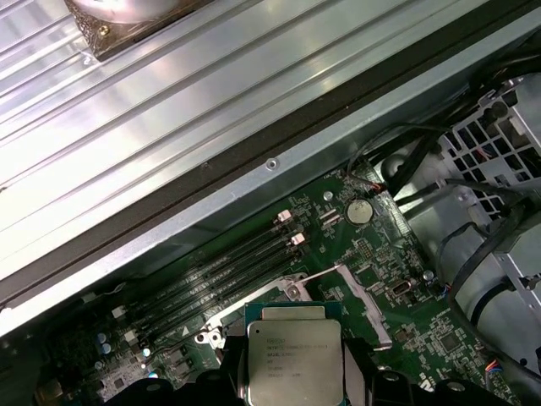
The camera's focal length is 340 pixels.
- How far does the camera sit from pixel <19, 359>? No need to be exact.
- 8 inches
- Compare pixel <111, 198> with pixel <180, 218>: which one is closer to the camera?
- pixel <180, 218>
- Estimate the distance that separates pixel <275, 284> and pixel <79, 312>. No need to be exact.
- 6 inches
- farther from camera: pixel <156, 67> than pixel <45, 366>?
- yes
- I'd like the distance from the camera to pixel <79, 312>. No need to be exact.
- 10 inches
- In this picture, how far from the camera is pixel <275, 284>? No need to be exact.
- 11 inches
